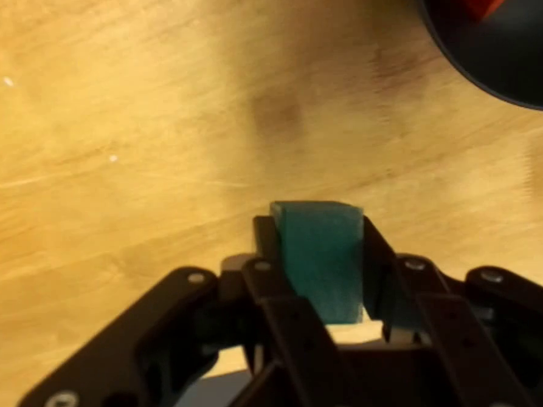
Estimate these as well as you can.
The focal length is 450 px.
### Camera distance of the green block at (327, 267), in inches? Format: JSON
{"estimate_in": 5.8}

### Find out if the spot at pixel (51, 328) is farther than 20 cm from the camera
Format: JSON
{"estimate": true}

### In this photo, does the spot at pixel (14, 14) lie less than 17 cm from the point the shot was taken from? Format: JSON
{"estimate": false}

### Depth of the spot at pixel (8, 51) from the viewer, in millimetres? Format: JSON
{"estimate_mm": 259}

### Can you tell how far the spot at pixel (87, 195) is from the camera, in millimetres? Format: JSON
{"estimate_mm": 306}

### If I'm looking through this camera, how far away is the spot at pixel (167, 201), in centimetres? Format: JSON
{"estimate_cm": 30.9}

